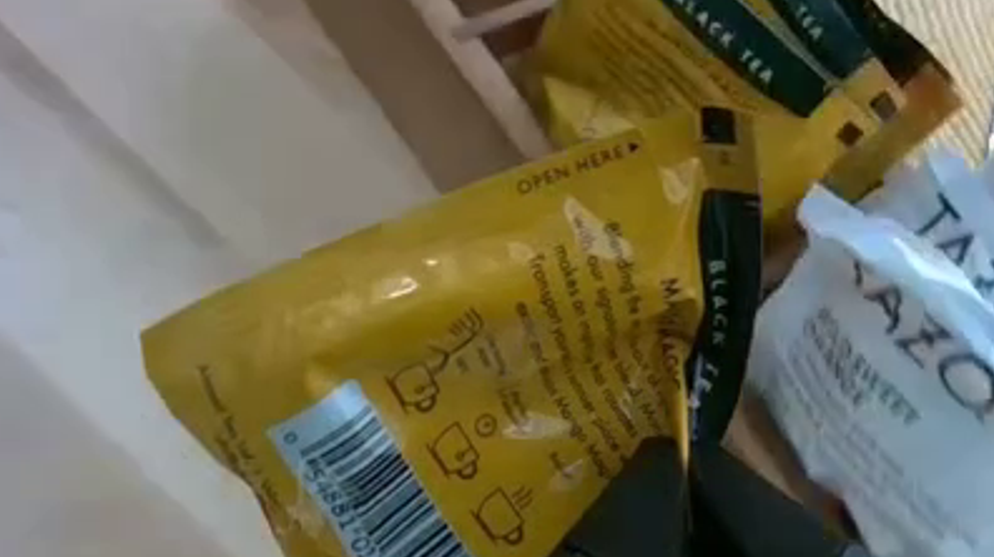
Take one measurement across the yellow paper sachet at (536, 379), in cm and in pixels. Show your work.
True span ≈ 7.3 cm
Edges: (259, 501), (758, 283)
Span in pixels = √((758 − 259)² + (501 − 283)²) = 545 px
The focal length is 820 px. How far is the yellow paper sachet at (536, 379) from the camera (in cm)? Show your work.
Depth = focal length × true span ÷ span in pixels = 820 × 7.3 ÷ 545 = 11.0 cm
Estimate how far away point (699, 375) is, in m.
0.111
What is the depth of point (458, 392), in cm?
10.7
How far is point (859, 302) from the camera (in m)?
0.135
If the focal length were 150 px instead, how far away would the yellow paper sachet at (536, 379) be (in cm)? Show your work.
Depth = focal length × true span ÷ span in pixels = 150 × 7.3 ÷ 545 = 2.0 cm
